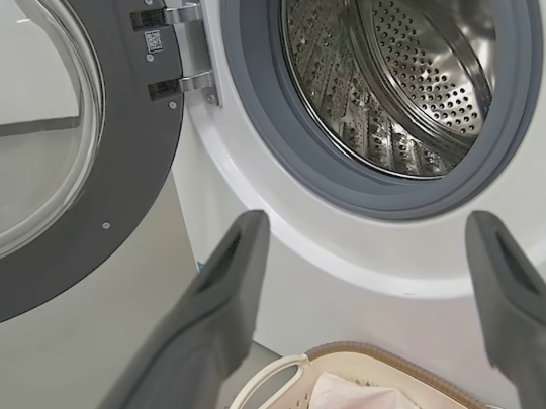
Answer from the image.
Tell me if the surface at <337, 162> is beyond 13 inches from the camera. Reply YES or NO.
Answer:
YES
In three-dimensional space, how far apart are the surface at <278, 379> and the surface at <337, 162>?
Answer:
9.5 inches
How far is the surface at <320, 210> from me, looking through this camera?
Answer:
22.0 inches
